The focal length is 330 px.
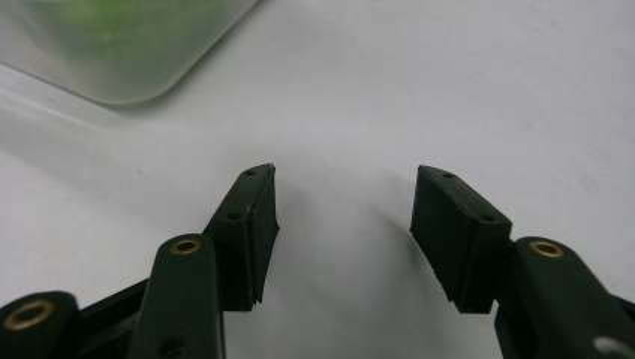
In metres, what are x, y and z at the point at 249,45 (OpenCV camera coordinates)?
(-0.032, -0.063, 0.154)

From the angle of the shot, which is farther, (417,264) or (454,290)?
(417,264)

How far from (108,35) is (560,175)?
169 millimetres

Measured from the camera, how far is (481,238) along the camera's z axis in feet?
0.213

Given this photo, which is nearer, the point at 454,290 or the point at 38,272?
the point at 454,290

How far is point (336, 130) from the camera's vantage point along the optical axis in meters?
0.132

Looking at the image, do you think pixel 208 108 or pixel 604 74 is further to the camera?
pixel 604 74

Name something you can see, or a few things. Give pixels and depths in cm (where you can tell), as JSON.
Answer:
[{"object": "white desk", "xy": [465, 83], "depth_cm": 15.3}, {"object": "clear plastic tray", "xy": [113, 68]}]

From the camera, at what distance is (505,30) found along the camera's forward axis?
17.8 cm

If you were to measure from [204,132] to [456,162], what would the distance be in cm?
10.0

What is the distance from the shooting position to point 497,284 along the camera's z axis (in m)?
0.066

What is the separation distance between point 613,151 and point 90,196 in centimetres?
20.6

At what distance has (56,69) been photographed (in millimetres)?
110

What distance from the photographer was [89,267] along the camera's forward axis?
3.83 inches

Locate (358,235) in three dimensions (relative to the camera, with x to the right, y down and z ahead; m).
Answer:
(0.014, 0.019, 0.110)

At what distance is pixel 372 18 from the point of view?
0.173 metres

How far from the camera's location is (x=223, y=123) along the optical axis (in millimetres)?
129
